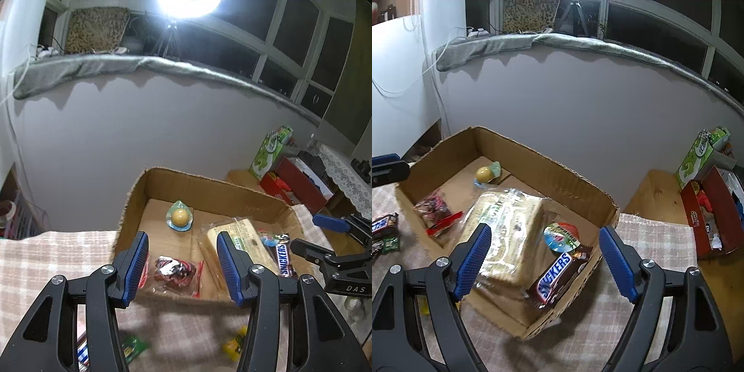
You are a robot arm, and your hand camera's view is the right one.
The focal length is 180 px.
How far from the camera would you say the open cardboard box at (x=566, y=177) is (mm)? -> 214 millimetres
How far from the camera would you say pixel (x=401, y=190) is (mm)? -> 179 millimetres
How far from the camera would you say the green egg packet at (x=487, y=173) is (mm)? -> 244 millimetres
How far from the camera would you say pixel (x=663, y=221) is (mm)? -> 534 millimetres
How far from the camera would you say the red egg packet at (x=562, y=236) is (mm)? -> 188 millimetres
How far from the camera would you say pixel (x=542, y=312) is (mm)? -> 153 millimetres
